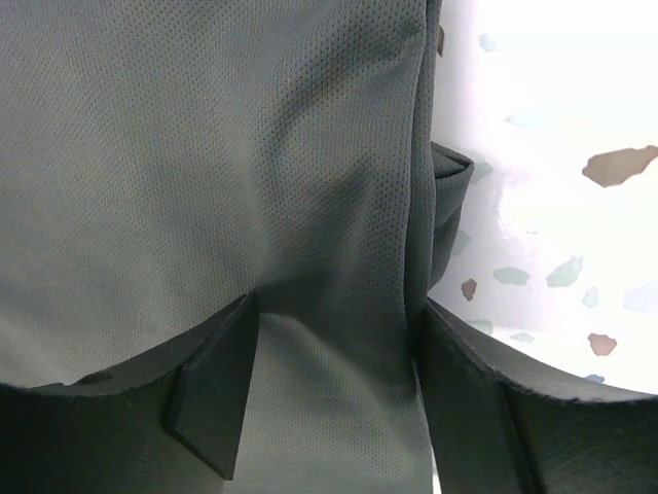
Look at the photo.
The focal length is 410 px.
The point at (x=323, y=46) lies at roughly 10.3 centimeters from the camera.
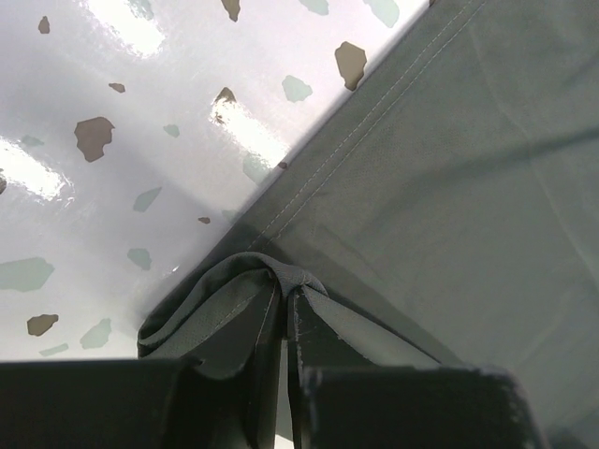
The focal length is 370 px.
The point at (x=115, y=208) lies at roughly 14.5 centimeters from the camera.
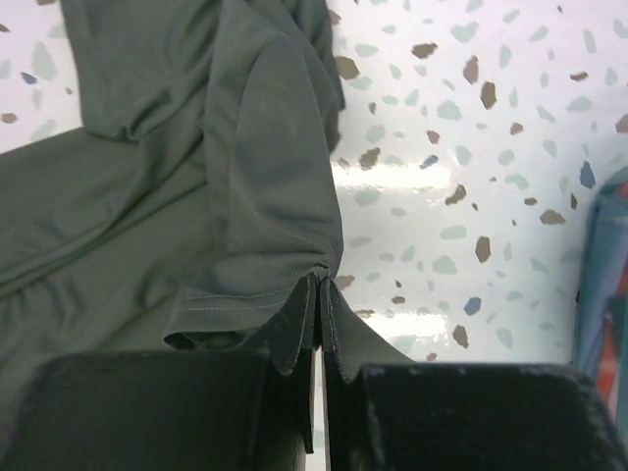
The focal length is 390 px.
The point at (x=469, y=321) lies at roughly 30.5 centimeters from the camera.
